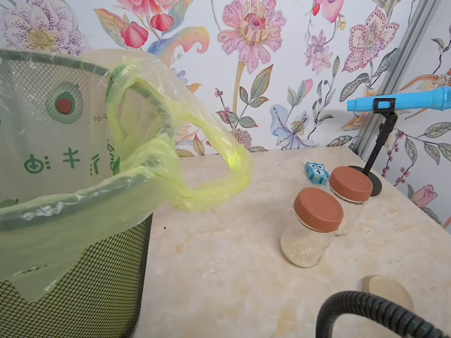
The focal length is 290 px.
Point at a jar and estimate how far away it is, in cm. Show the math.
Pixel: (316, 213)
Endpoints: (296, 265), (325, 191)
Apparent size = sqrt((325 - 296)^2 + (265 - 191)^2) = 79 px
True size ≈ 13.1 cm
Distance from the camera = focal length * true size / apparent size = 290 * 13.1 / 79 = 48.1 cm
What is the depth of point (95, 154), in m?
0.343
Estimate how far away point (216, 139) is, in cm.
33.0
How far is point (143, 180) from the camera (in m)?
0.200
